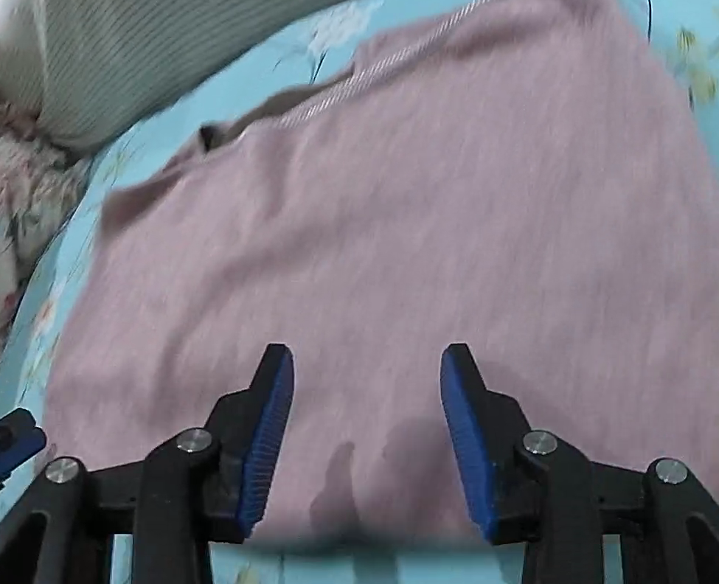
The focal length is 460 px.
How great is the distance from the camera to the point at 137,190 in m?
0.369

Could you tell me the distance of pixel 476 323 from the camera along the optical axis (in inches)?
5.98

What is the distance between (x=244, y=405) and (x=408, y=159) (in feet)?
0.533

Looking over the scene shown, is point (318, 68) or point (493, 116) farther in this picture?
point (318, 68)

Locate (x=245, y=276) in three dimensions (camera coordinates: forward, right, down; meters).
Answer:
(0.235, -0.060, -0.008)

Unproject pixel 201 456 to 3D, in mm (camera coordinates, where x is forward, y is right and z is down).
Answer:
(76, -29, 31)

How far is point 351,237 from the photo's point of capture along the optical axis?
21.3 cm

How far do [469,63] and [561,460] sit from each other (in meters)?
0.222

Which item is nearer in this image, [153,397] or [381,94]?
[153,397]

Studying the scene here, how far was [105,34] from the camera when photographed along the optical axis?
0.420m

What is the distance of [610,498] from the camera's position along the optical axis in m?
0.067

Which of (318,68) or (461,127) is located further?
(318,68)

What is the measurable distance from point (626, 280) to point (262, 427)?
0.349 ft

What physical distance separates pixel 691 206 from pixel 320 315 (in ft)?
0.493

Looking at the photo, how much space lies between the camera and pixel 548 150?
0.542 ft

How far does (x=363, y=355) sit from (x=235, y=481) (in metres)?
0.103

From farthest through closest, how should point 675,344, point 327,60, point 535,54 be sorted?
point 327,60, point 535,54, point 675,344

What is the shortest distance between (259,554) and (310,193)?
18.2 cm

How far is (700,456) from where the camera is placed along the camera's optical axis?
0.275 ft

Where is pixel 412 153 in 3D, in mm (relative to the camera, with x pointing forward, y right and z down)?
(221, 27, -69)

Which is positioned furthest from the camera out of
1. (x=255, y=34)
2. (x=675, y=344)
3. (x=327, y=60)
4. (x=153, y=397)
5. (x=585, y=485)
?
(x=255, y=34)

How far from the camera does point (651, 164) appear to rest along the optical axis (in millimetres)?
124

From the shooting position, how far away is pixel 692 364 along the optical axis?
0.095m
